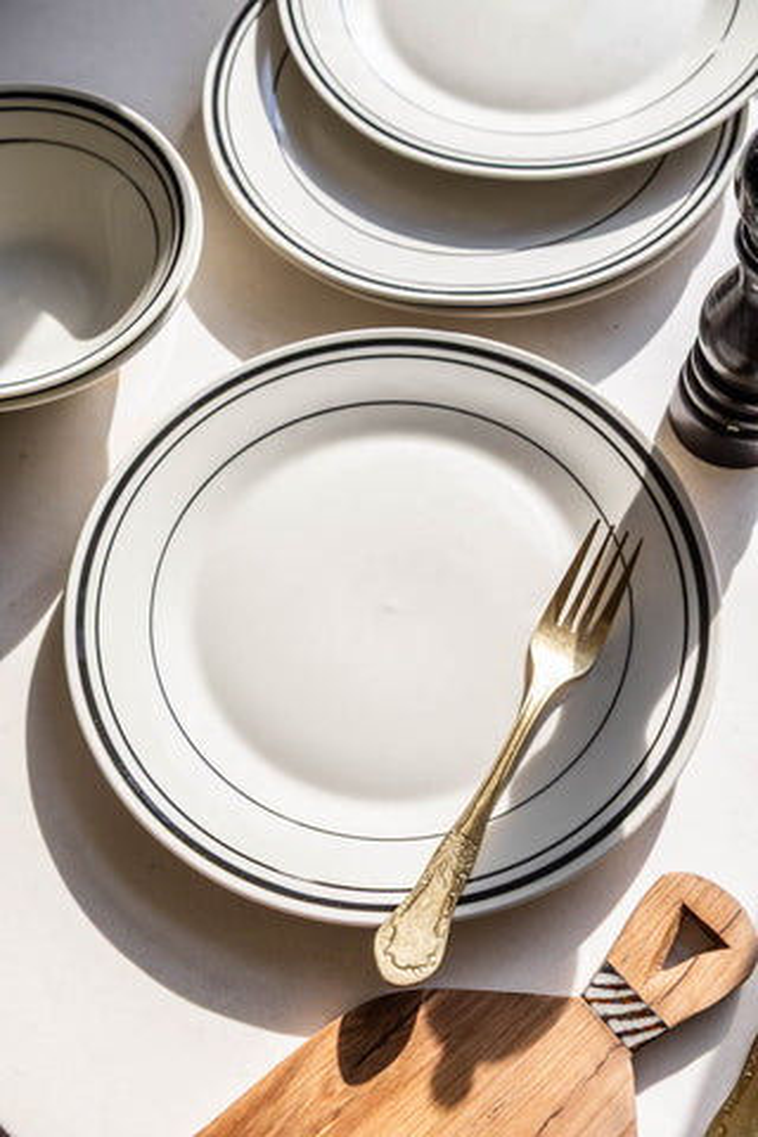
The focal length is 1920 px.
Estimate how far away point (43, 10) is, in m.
0.991
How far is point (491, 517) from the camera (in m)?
0.816
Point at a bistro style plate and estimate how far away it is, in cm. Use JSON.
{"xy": [380, 624], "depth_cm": 79.8}
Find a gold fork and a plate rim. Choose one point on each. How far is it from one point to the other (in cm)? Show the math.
Gold fork: pixel (545, 678), depth ≈ 77.0 cm
Plate rim: pixel (297, 896), depth ≈ 73.2 cm
Difference across the image ≈ 12.7 cm
Depth difference = 77.0 - 73.2 = 3.8 cm
Total distance = √(difference across the image² + depth difference²) = √(12.7² + 3.8²) = 13.3 cm
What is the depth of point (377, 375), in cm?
83.1
